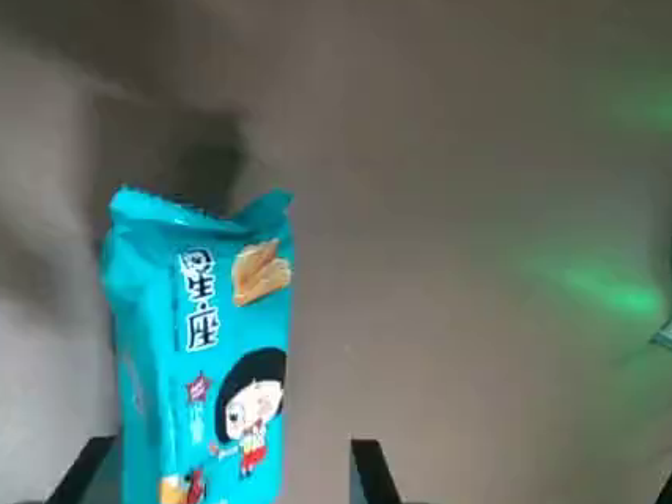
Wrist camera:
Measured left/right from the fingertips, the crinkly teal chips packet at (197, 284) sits 0.4 inches left.
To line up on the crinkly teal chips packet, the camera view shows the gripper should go up.
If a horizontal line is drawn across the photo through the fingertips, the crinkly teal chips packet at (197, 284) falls above it.
